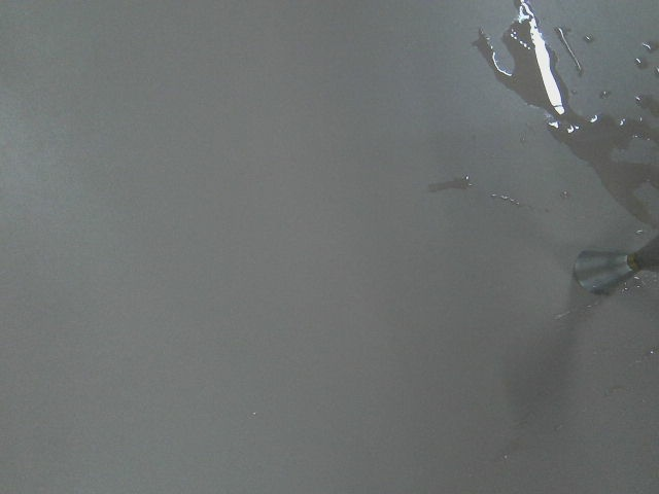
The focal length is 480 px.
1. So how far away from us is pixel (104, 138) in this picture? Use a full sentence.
The camera is separated from pixel (104, 138) by 40.8 centimetres.
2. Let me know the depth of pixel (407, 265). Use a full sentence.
Judging by eye, pixel (407, 265) is 40.3 centimetres from the camera.
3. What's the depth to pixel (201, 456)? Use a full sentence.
In camera coordinates, pixel (201, 456) has a depth of 36.8 centimetres.
